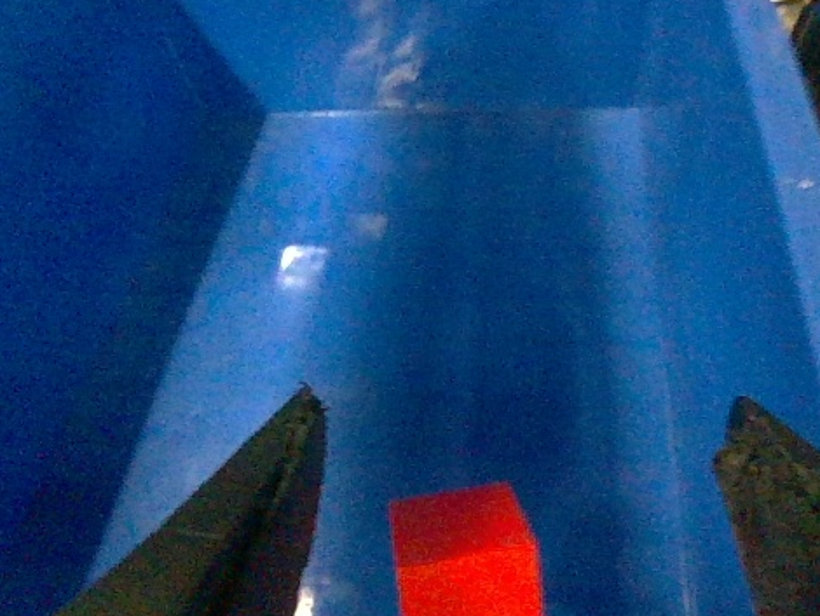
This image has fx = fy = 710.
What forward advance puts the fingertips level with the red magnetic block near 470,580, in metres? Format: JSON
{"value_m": 0.033}
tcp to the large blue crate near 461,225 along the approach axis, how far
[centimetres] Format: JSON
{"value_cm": 29.8}
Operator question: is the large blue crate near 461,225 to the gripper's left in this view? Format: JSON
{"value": true}
